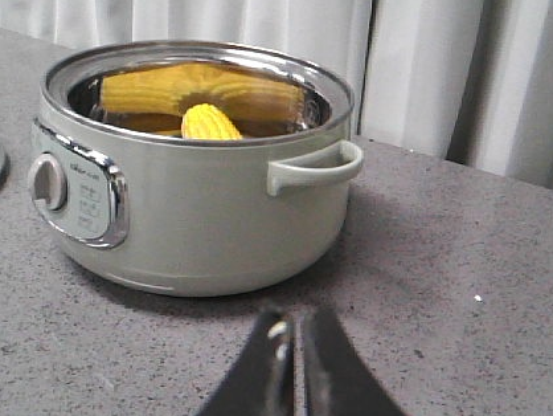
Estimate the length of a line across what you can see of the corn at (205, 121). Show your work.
True size ≈ 4.1 cm
Edge pixels: (181, 121), (230, 121)
Size in pixels = 230 - 181 = 49 px
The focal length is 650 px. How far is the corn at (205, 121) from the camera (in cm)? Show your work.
Distance = focal length * true size / size in pixels = 650 * 4.1 / 49 = 54.4 cm
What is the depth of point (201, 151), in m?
0.41
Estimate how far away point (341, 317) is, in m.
0.47
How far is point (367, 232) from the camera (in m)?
0.59
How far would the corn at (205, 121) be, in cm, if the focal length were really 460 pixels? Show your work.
Distance = focal length * true size / size in pixels = 460 * 4.1 / 49 = 38.5 cm
